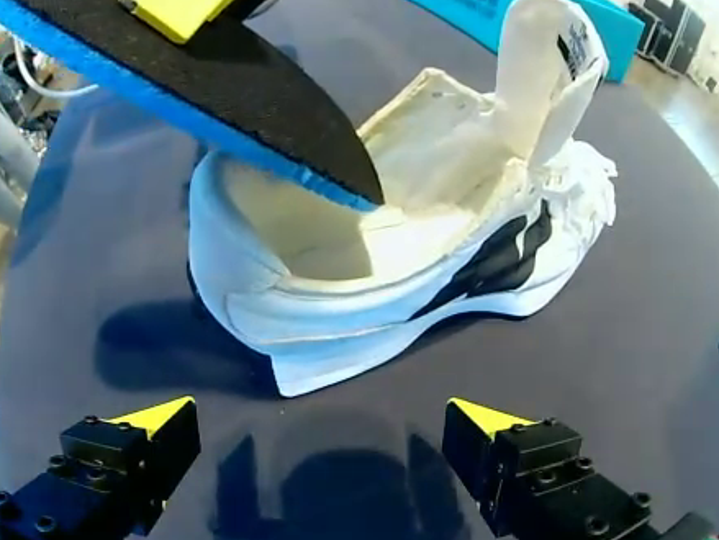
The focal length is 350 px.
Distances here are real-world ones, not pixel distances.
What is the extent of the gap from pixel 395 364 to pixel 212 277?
0.397 feet

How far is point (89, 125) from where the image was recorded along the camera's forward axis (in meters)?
0.311

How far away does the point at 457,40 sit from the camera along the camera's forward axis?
0.415 meters

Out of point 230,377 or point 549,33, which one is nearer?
point 549,33

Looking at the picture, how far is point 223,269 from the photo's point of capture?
0.331ft

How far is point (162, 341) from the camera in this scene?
188 mm

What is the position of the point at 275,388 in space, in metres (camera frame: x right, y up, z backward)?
(-0.046, -0.066, -0.180)

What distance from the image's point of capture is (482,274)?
0.151 m

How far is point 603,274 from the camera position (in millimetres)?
226

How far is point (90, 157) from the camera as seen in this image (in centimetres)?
27.7

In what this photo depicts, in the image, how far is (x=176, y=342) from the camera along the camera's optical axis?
0.618 feet

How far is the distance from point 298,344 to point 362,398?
0.063 meters

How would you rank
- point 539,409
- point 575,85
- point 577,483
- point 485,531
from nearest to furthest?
point 577,483 → point 575,85 → point 485,531 → point 539,409

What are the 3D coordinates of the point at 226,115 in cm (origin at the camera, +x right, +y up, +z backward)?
(-2.6, 3.2, -6.1)

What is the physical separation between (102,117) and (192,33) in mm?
410

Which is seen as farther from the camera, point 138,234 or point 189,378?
point 138,234

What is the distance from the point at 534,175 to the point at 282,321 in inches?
4.43

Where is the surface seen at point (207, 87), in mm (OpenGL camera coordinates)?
(-31, 39, -60)

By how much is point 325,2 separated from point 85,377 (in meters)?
0.669

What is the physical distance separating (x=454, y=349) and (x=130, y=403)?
0.662 feet

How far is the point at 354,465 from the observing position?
0.529 ft

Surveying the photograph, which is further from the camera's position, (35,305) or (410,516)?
(35,305)

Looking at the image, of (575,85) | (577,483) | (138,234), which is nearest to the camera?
(577,483)
